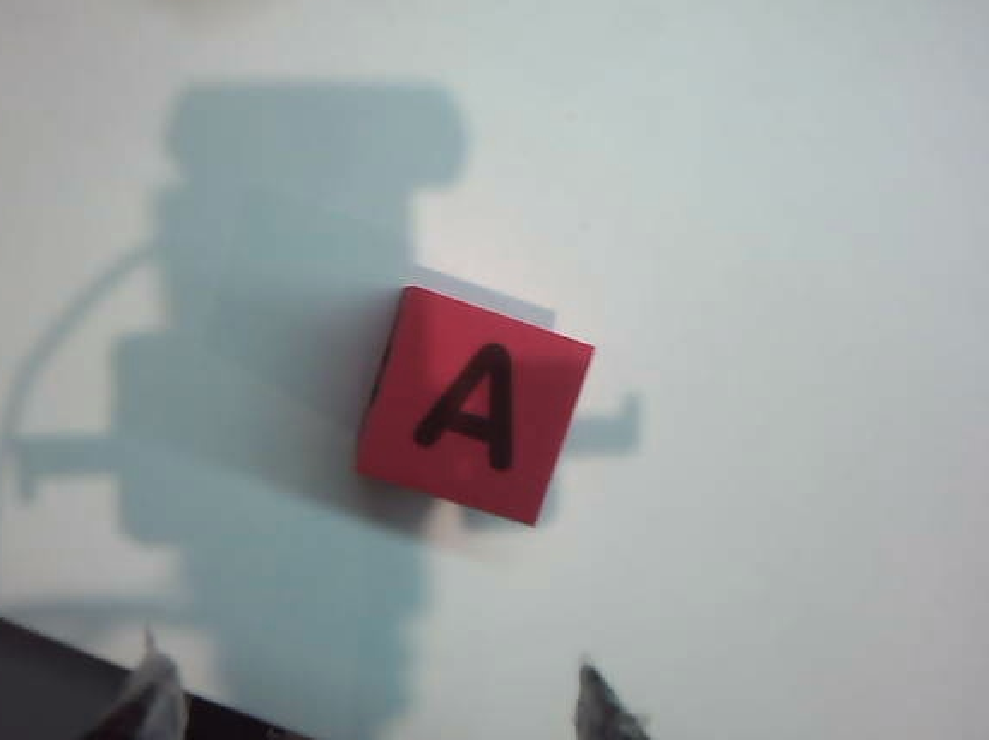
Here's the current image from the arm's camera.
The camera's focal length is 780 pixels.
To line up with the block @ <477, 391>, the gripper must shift right.
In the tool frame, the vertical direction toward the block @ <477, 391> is down.
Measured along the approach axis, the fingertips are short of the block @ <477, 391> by 4.3 in.
